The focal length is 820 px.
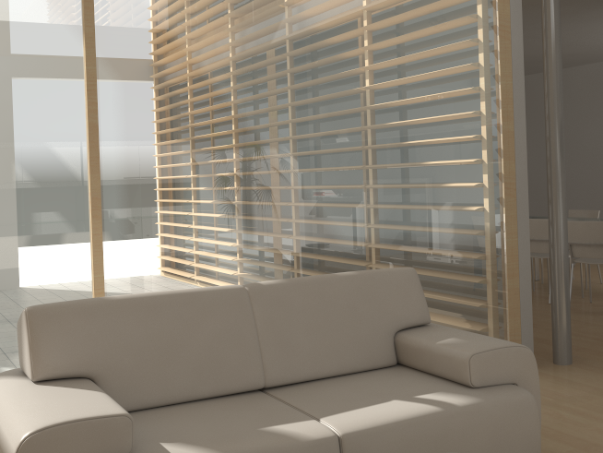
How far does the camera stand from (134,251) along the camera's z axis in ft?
13.3

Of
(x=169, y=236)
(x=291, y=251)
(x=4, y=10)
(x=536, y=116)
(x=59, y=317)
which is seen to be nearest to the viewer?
(x=59, y=317)

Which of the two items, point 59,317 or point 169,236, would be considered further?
point 169,236

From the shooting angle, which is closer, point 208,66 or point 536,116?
point 208,66

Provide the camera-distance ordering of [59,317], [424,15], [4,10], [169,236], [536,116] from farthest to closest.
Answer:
1. [536,116]
2. [424,15]
3. [169,236]
4. [4,10]
5. [59,317]

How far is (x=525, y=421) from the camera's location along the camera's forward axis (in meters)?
3.20

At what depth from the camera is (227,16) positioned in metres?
4.24

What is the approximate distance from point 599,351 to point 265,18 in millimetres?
3322

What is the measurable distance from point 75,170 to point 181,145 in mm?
535

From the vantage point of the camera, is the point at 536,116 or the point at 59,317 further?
the point at 536,116

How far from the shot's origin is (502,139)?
16.8 ft

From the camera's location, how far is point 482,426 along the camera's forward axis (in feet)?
10.1

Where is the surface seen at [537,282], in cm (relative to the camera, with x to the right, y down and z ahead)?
(268, 64, 925)

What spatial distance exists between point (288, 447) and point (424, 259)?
91.5 inches

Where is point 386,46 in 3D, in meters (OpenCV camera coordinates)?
(0.50, -1.05, 4.70)

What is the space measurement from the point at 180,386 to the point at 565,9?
5.45 meters

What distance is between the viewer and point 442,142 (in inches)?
193

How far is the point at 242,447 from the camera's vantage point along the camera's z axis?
271cm

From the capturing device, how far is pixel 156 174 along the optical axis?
410 centimetres

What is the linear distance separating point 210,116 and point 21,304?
129 cm

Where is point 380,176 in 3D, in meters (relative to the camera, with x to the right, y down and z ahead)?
(0.46, -0.29, 4.70)

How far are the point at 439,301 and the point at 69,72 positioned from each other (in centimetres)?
249

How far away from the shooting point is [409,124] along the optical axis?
4.79 metres
